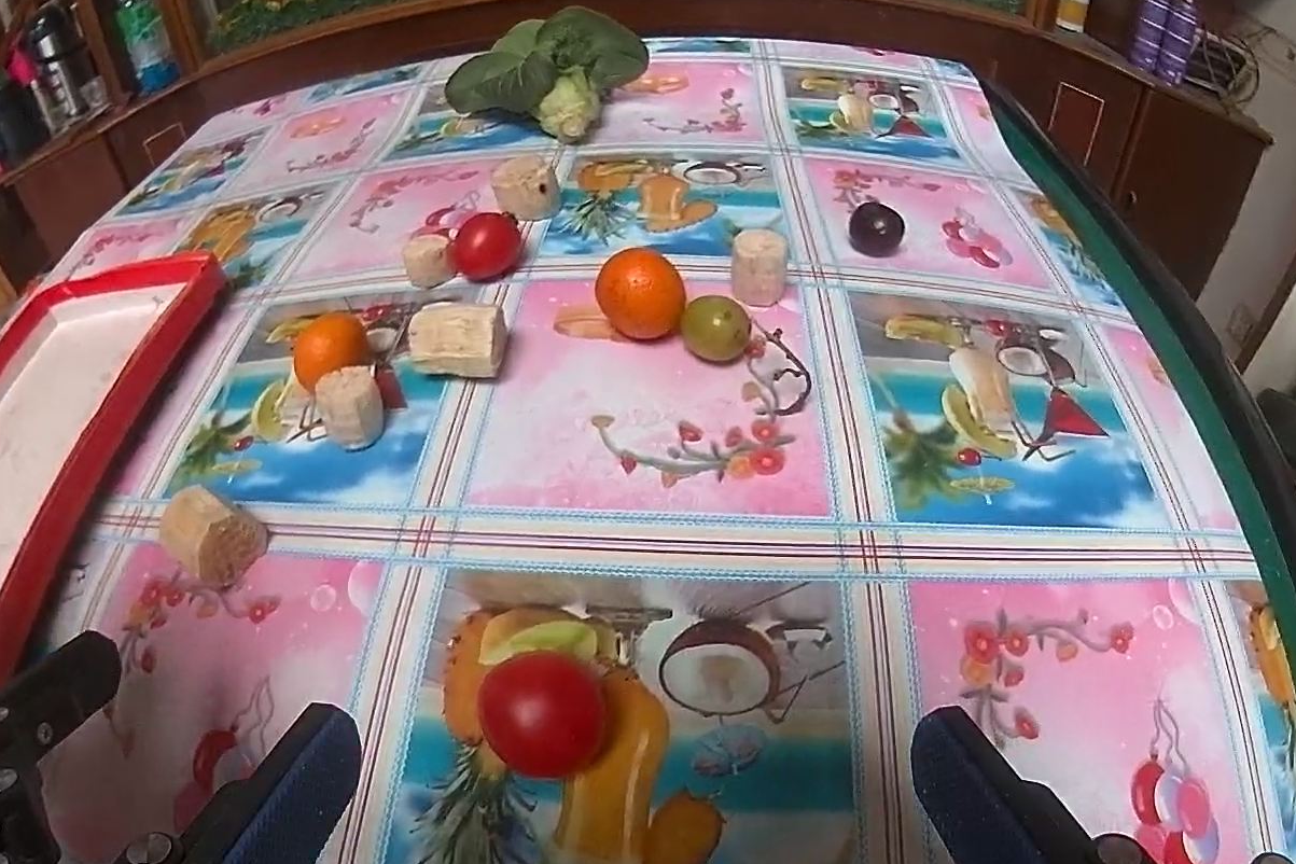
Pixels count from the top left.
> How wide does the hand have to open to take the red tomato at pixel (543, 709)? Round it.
3 cm
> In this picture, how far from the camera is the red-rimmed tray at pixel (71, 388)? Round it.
28 cm
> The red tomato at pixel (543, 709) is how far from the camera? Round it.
15 cm
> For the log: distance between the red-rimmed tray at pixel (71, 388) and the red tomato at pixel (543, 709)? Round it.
35 cm
